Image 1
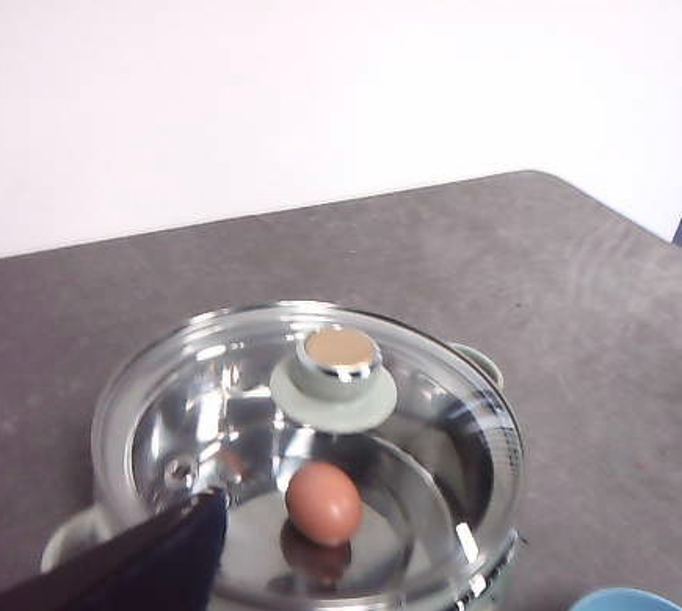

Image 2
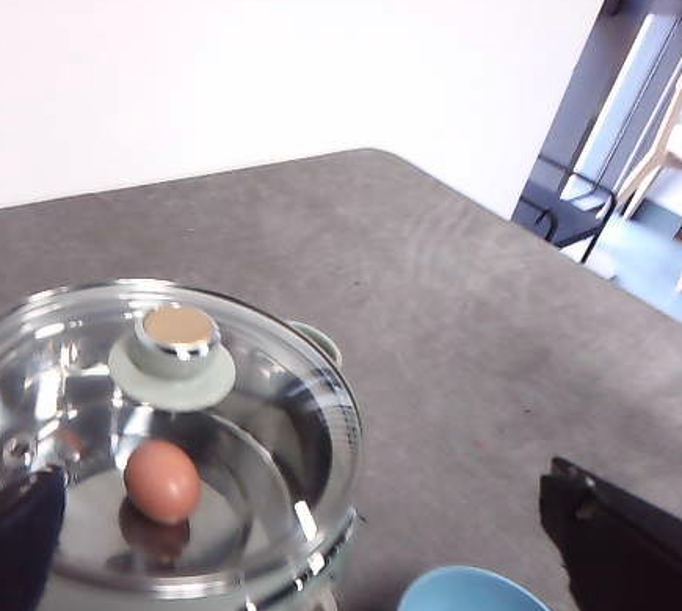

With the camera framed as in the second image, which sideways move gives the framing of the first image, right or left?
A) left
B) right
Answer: A) left
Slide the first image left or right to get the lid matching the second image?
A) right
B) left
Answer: B) left
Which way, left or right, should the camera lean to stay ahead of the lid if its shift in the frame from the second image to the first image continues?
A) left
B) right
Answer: B) right
